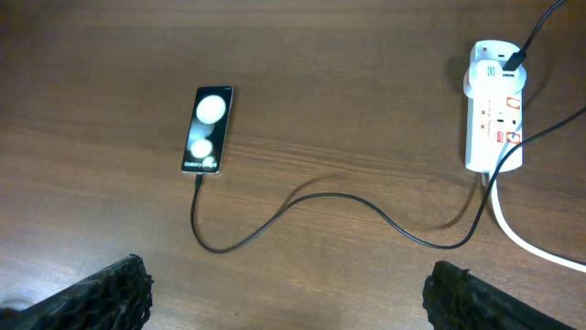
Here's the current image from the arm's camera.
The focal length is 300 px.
- sideways and up-down gripper shift to the white adapter at (493, 85): Right by 27 centimeters, up by 0 centimeters
- the white adapter at (493, 85) along-axis offset from the gripper tips: 34 centimeters
